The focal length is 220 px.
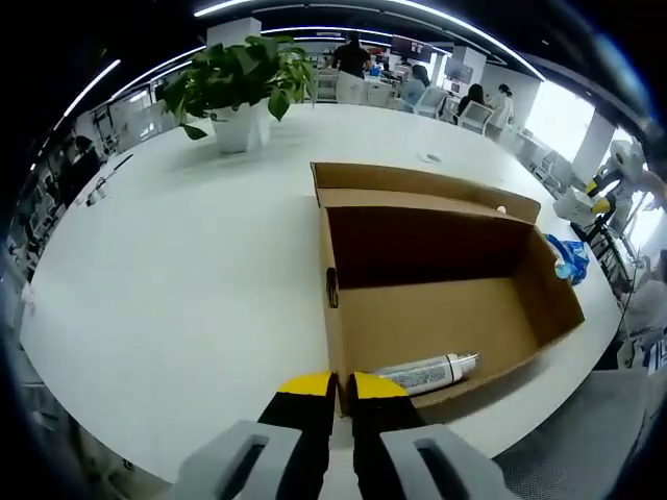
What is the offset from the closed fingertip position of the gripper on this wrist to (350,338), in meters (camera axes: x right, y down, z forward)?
(0.009, 0.013, 0.078)

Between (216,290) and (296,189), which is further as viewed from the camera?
(296,189)

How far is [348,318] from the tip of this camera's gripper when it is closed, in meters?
0.091

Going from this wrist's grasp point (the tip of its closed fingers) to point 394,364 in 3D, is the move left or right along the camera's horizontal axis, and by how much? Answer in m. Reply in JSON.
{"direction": "right", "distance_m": 0.050}

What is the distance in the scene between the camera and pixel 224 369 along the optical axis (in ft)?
0.569

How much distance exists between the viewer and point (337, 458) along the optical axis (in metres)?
0.138

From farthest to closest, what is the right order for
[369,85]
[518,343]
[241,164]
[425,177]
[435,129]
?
[369,85] > [435,129] > [241,164] > [425,177] > [518,343]

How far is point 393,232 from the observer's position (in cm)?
20.5

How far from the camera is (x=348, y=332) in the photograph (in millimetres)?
206

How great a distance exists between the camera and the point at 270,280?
236mm

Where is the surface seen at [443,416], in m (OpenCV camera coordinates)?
(0.097, 0.140, 0.163)

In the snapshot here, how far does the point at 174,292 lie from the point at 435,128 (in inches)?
38.76

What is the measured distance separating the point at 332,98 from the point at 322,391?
314.7cm

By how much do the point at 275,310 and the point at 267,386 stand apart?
78mm

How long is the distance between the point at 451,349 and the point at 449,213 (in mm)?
141

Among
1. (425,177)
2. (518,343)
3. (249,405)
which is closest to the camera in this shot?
(249,405)

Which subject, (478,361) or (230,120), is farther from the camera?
(230,120)

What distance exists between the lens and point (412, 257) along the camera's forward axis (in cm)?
23.6

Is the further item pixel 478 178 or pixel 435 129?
pixel 435 129

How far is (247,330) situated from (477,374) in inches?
9.67

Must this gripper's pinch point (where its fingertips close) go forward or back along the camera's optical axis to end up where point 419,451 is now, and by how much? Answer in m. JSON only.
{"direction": "back", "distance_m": 0.075}

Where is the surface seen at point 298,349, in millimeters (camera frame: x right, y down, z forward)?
(-42, 74, 196)

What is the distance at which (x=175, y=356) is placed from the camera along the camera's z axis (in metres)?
0.170

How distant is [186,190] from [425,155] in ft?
1.874

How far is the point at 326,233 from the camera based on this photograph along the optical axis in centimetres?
15.4

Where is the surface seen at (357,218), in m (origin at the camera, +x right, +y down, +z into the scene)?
(0.012, -0.044, 0.180)

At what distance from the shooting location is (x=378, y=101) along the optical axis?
219.1 centimetres
